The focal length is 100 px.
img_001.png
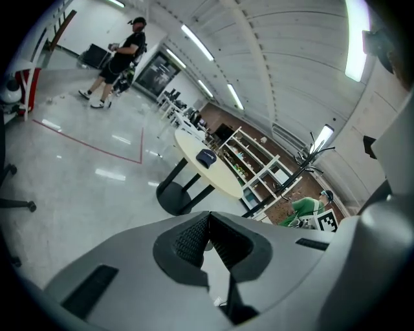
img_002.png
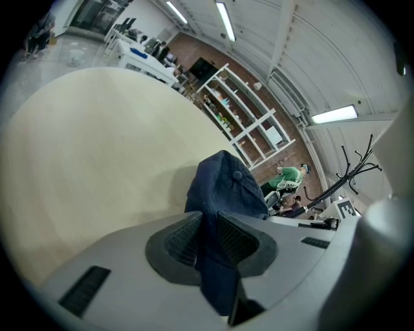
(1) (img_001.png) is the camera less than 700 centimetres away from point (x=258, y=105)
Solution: yes
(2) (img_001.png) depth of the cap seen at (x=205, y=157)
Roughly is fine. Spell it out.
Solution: seventy-four centimetres
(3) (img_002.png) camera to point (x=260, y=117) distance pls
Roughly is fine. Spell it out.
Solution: two hundred seventy-six centimetres
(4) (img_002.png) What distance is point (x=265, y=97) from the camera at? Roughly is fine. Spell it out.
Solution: two hundred fifty-nine centimetres
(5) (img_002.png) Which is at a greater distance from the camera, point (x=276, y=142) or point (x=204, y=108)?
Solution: point (x=204, y=108)
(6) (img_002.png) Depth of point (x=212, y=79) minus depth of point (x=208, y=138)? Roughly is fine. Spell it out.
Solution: two hundred eight centimetres
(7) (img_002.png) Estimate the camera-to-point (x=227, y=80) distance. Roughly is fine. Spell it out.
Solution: two hundred seventy-seven centimetres
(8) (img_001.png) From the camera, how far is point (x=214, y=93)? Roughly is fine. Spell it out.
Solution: five hundred nine centimetres
